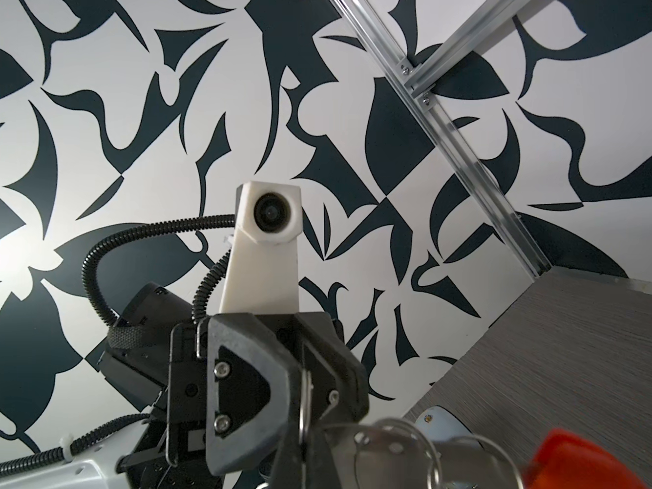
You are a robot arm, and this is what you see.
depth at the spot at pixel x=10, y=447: 54.4 cm
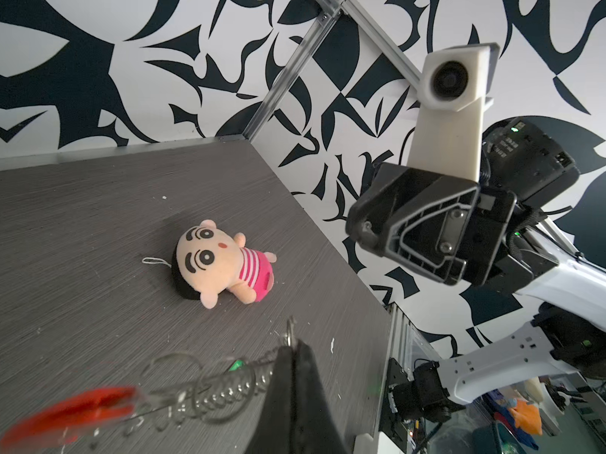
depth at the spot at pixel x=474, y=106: 16.1 cm
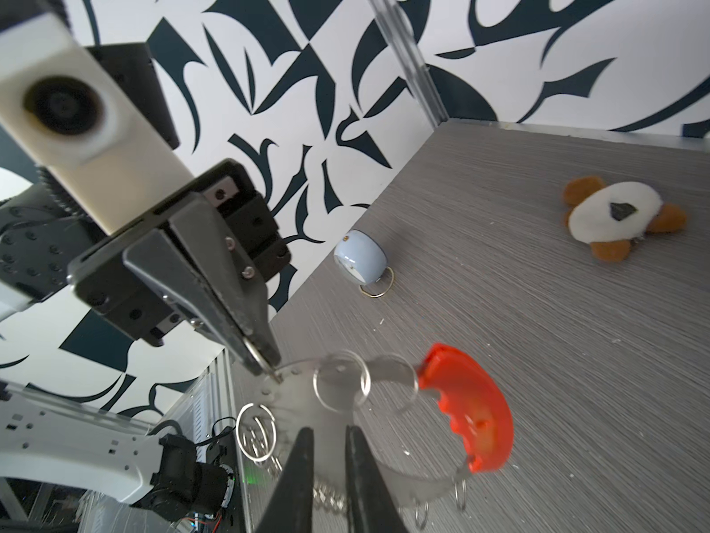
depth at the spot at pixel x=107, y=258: 12.7 cm
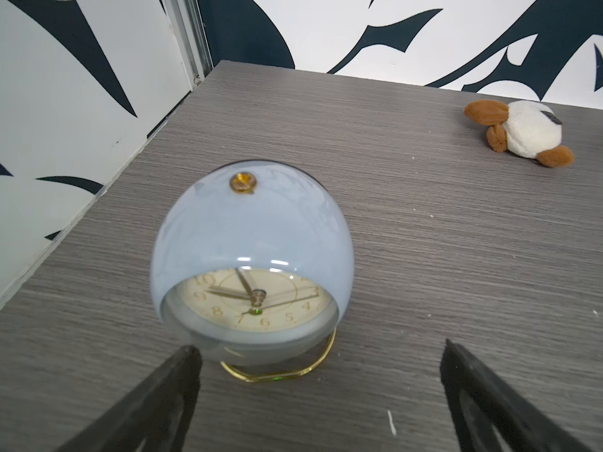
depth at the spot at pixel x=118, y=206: 22.4 cm
